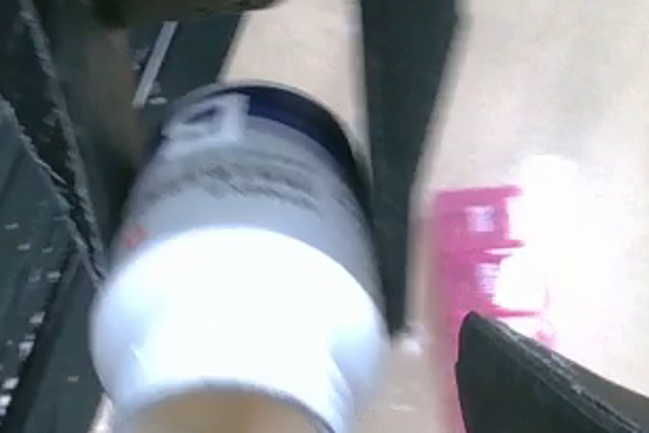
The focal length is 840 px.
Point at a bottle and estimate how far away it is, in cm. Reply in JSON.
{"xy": [238, 330], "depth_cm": 12.7}
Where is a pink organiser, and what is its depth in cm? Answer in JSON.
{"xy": [484, 270], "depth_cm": 34.9}
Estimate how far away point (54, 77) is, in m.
0.151
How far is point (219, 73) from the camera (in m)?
0.416
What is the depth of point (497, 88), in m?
0.396
